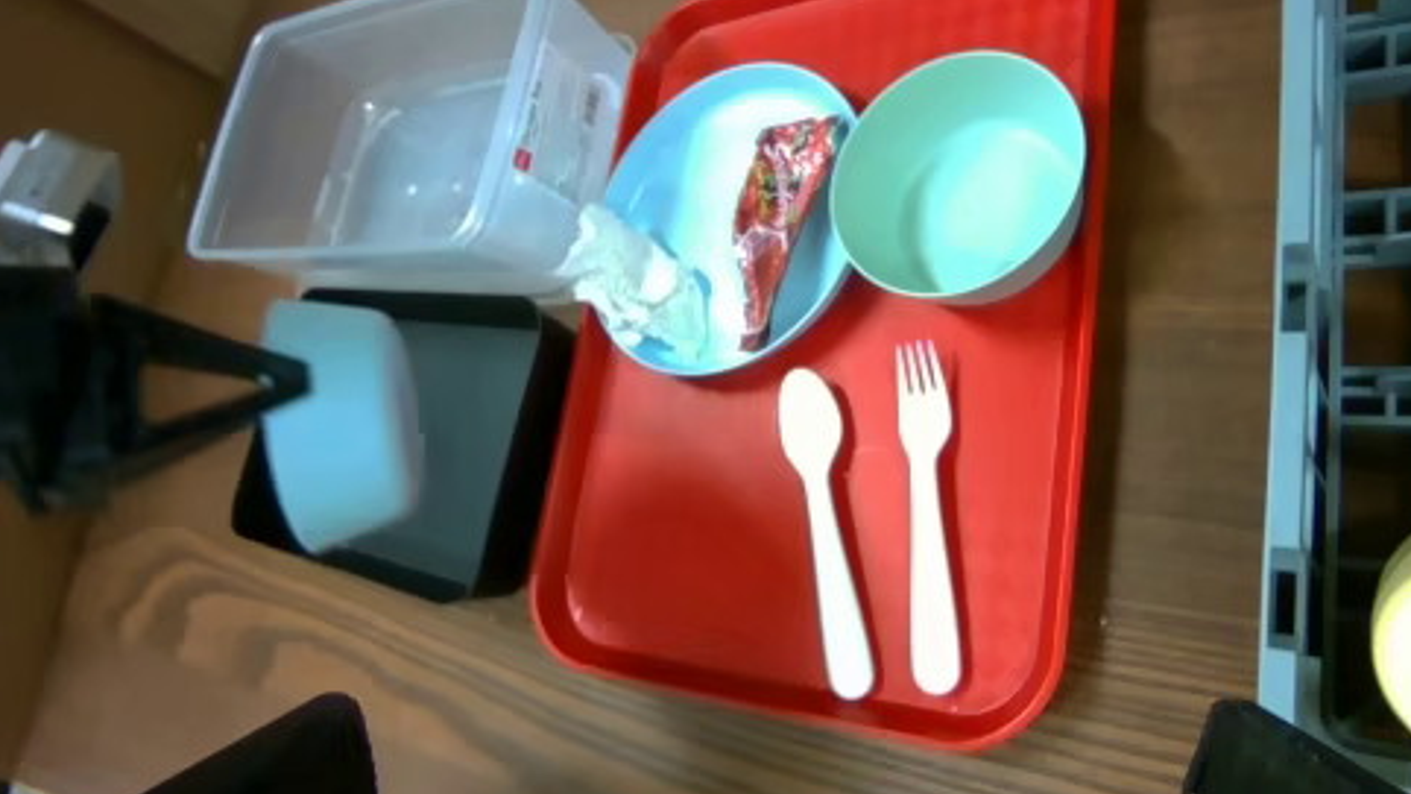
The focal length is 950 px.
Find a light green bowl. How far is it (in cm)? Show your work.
Location: (958, 168)
Edge pixels: (944, 301), (971, 54)
Size in pixels = √((971 − 944)² + (301 − 54)²) = 248 px
Real size ≈ 11.4 cm
Distance = focal length × real size / size in pixels = 950 × 11.4 / 248 = 43.7 cm
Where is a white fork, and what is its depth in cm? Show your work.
Location: (920, 370)
Edge pixels: (921, 344), (937, 692)
Size in pixels = √((937 − 921)² + (692 − 344)²) = 348 px
Real size ≈ 15.9 cm
Distance = focal length × real size / size in pixels = 950 × 15.9 / 348 = 43.4 cm
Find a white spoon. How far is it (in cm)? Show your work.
Location: (809, 411)
Edge pixels: (803, 369), (844, 698)
Size in pixels = √((844 − 803)² + (698 − 369)²) = 332 px
Real size ≈ 15.8 cm
Distance = focal length × real size / size in pixels = 950 × 15.8 / 332 = 45.2 cm
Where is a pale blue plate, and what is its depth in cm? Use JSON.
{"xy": [671, 191], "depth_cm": 57.1}
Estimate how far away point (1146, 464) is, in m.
0.397
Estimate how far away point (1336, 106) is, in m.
0.351
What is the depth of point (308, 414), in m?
0.394
